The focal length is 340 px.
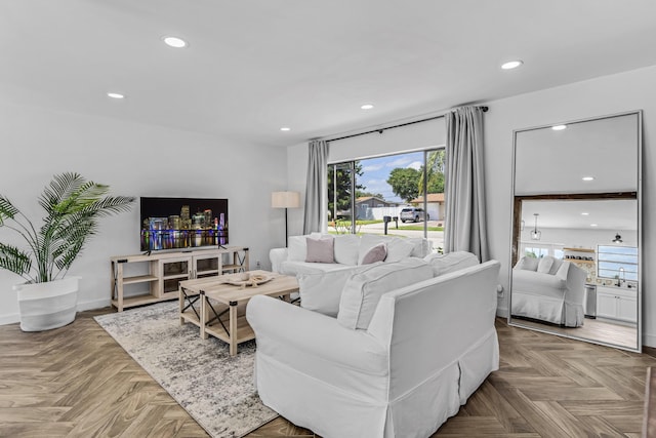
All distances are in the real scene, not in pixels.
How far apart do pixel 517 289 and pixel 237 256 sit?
399 centimetres

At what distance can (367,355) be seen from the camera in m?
1.59

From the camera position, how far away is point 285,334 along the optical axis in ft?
6.29

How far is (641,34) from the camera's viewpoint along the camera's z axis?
7.95ft

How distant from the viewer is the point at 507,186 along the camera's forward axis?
12.5ft

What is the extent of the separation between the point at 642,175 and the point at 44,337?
5.79 m

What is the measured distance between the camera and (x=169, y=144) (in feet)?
16.3

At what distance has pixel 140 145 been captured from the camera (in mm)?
4703

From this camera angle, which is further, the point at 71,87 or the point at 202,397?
the point at 71,87

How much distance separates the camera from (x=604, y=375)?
2.56 m

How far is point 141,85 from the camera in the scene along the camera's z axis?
329 centimetres

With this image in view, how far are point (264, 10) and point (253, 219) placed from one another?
4.25 metres

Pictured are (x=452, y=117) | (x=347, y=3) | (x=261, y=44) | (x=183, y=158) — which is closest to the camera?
(x=347, y=3)

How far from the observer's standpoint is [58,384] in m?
2.46

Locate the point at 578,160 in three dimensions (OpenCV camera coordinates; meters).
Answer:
(2.44, -0.57, 3.33)

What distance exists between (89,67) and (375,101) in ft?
8.91

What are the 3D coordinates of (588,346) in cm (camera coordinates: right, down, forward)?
(237, 116, 311)

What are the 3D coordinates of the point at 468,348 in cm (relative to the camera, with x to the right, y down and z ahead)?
(91, 83, 221)

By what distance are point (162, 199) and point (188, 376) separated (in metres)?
2.91

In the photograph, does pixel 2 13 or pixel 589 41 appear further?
pixel 589 41

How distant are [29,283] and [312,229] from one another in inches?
148

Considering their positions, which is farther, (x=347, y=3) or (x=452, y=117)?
(x=452, y=117)

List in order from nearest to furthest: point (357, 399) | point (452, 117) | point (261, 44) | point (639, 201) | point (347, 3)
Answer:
point (357, 399)
point (347, 3)
point (261, 44)
point (639, 201)
point (452, 117)
